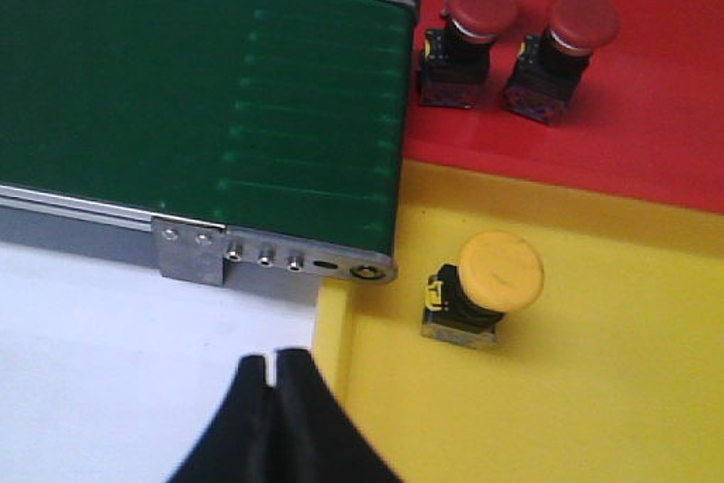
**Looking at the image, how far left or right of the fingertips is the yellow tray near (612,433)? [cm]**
Probably 17 centimetres right.

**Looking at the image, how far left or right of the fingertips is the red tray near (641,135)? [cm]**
Probably 23 centimetres right.

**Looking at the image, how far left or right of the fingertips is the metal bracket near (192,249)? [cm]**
Probably 4 centimetres left.

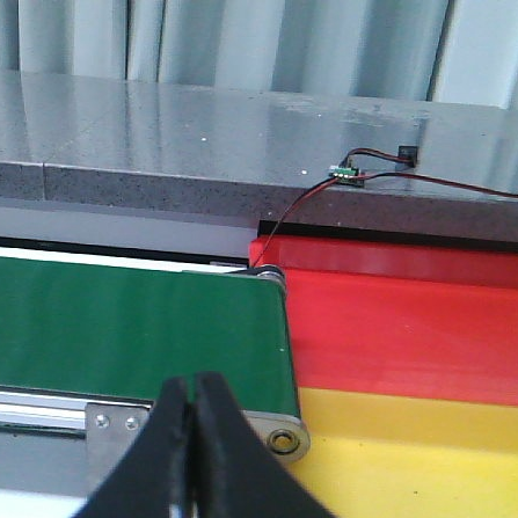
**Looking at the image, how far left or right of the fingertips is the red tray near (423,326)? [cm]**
Probably 20 centimetres right.

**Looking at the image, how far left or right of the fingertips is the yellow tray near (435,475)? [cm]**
Probably 15 centimetres right.

